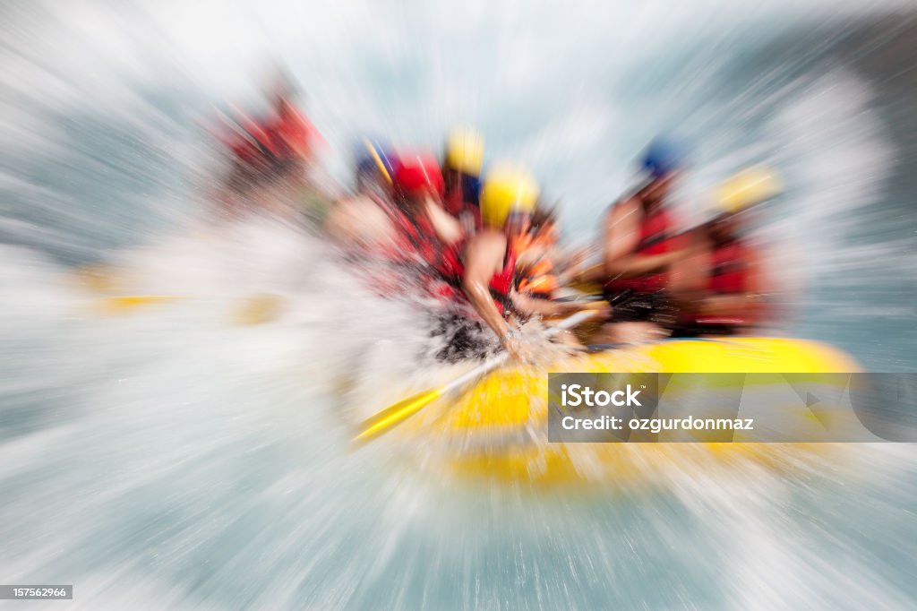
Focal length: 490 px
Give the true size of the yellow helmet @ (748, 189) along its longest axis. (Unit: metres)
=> 0.32 m
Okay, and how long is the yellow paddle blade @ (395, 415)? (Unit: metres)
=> 0.42 m
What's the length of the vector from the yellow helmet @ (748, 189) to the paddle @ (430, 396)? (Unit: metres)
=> 1.74 m
